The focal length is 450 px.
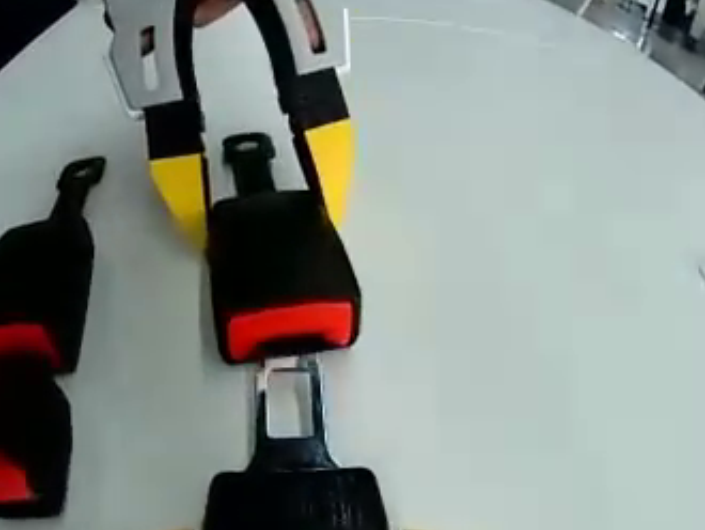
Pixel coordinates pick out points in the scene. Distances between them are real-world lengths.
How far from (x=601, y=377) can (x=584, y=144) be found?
23.0 cm

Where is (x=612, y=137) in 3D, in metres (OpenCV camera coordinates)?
(0.240, -0.126, 0.358)

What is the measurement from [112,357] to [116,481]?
0.05m

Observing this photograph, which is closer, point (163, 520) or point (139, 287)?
point (163, 520)

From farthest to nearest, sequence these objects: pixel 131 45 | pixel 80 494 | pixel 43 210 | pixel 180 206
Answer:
pixel 43 210 → pixel 180 206 → pixel 131 45 → pixel 80 494

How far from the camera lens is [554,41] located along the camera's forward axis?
1.876 feet

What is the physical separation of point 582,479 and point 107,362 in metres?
0.19

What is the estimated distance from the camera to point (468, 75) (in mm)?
393

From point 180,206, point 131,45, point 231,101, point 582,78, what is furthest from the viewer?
point 582,78

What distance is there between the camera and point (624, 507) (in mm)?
137

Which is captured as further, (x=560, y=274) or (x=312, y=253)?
(x=560, y=274)

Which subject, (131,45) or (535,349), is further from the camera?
(535,349)

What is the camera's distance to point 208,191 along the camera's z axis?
17.8 cm

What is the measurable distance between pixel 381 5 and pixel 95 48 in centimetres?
37.7

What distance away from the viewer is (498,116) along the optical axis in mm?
339

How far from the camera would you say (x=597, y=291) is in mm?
221

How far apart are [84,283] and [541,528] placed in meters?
0.20

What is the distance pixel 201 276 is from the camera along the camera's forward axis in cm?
18.9

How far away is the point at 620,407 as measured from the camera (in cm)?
17.1

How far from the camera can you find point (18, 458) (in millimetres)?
91

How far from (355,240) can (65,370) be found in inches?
5.52

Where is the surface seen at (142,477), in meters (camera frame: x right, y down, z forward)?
(-0.067, 0.067, 0.122)

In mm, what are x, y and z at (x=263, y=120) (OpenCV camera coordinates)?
(-55, -97, 287)
